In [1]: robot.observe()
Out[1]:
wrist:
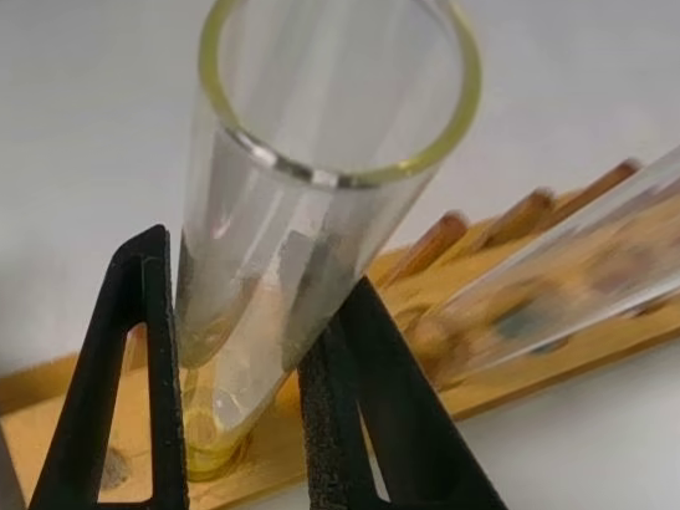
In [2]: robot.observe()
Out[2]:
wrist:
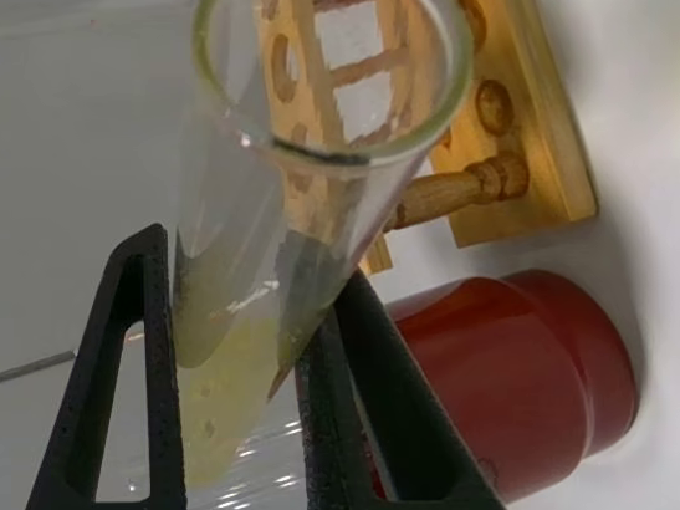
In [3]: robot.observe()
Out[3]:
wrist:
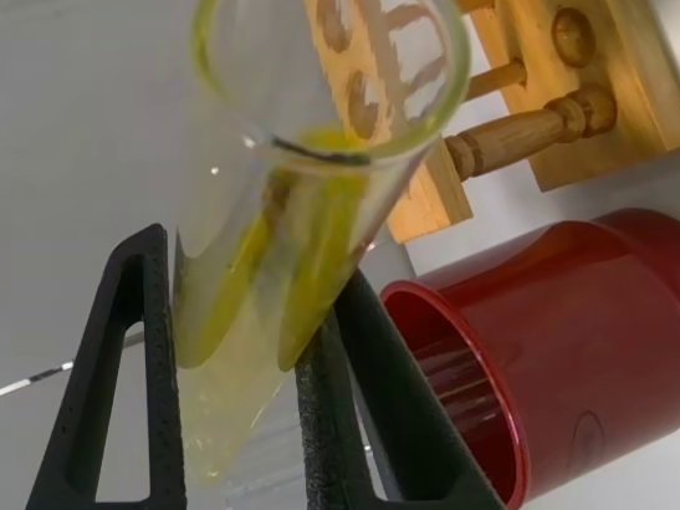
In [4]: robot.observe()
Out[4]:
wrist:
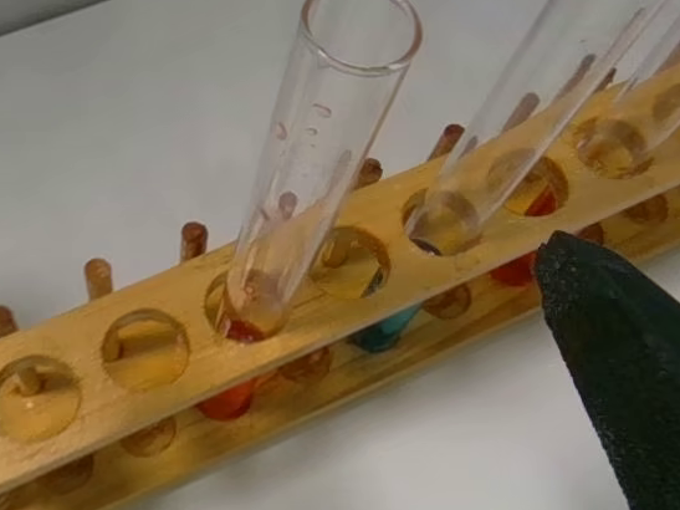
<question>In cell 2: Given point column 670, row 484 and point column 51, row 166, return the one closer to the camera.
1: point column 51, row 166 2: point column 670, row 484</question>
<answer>2</answer>
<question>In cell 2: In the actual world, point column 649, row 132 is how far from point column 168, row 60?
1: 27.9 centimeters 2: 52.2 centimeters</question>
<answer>1</answer>
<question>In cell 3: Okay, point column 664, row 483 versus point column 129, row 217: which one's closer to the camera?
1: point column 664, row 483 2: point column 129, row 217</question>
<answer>1</answer>
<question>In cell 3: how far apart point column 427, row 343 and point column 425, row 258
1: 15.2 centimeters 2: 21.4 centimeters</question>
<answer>1</answer>
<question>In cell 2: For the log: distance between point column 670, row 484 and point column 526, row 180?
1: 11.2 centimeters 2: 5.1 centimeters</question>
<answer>1</answer>
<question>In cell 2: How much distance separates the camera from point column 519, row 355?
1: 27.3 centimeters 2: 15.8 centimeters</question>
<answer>1</answer>
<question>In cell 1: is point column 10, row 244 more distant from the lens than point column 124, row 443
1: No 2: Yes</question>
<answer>2</answer>
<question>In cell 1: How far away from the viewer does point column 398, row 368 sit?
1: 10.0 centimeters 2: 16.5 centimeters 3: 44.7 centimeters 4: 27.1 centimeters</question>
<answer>1</answer>
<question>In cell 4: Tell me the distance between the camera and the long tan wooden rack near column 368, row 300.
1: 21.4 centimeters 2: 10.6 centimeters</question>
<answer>1</answer>
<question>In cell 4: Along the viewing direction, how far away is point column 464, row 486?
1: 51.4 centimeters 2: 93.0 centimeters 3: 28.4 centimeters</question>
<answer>3</answer>
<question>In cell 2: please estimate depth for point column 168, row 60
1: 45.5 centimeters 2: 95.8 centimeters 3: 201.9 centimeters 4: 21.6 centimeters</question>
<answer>1</answer>
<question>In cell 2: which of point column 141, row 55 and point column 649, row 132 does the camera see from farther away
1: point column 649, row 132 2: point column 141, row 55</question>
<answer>2</answer>
